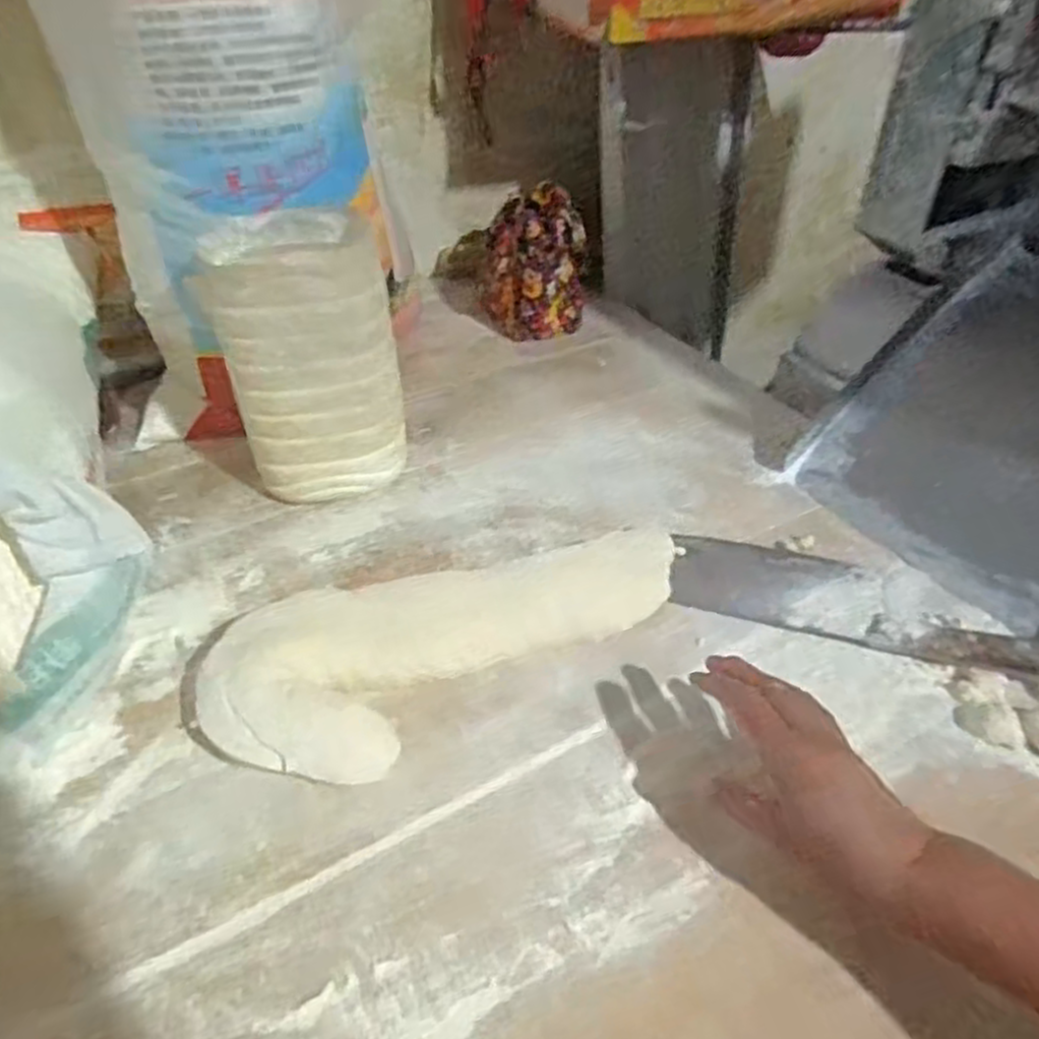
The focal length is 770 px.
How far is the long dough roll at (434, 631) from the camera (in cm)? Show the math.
Edge pixels: (190, 691), (670, 597)
Actual span: about 38.0 cm
Apparent span = sqrt((670 - 190)^2 + (691 - 597)^2) = 489 px
Distance = focal length * actual span / apparent span = 770 * 38.0 / 489 = 59.8 cm
